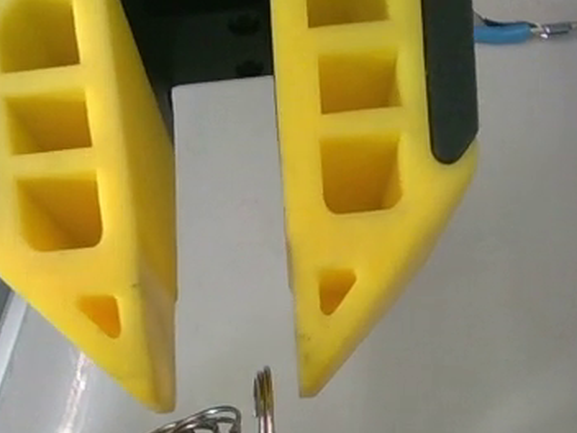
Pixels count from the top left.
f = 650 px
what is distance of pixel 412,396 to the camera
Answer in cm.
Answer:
26.9 centimetres.
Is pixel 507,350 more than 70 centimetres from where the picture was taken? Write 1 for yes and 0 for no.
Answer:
0
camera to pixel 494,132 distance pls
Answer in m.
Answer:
0.349 metres.
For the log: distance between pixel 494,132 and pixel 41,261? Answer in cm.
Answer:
30.5 centimetres.
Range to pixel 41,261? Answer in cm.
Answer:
8.4 centimetres.
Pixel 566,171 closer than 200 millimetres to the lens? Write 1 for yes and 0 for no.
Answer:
0
